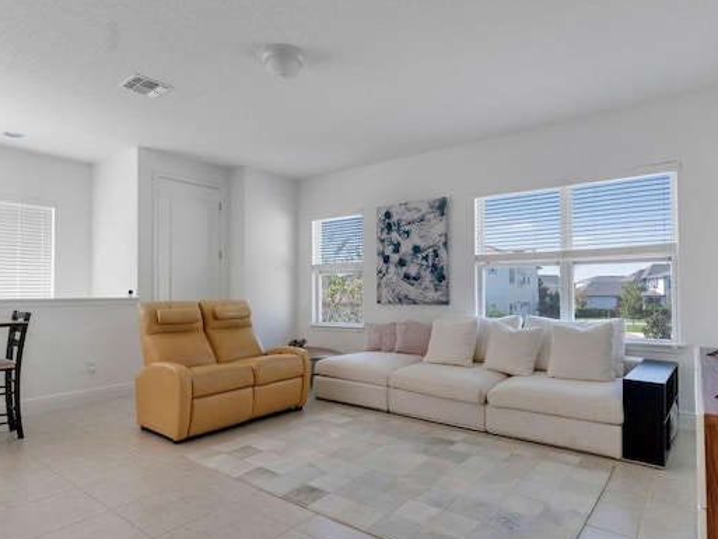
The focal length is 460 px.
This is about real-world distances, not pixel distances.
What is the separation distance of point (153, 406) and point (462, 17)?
11.3 feet

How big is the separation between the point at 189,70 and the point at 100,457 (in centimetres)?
272

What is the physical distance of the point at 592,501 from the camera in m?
2.37

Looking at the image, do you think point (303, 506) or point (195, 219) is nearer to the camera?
point (303, 506)

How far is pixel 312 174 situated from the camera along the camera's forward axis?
20.1 feet

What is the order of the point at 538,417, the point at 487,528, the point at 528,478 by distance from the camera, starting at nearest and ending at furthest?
the point at 487,528 < the point at 528,478 < the point at 538,417

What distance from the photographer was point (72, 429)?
149 inches

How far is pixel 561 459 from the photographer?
2945mm

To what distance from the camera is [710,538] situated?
3.47 feet

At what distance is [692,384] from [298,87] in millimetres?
3837

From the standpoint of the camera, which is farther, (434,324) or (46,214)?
(46,214)

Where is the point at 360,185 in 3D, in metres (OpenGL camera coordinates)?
(0.03, 1.05, -5.72)

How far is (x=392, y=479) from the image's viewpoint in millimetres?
2688

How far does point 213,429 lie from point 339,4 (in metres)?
3.05

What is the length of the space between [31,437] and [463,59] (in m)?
4.22

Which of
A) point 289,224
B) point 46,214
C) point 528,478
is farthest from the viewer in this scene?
point 289,224

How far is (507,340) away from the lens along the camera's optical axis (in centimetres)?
389

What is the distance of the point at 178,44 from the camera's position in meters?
2.85

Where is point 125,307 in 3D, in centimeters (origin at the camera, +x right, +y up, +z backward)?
(-247, -40, -491)

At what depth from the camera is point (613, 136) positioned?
385cm

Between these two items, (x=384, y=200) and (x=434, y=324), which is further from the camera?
(x=384, y=200)

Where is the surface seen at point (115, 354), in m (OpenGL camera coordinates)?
(-2.53, -0.89, -4.84)

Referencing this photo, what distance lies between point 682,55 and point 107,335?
546 cm
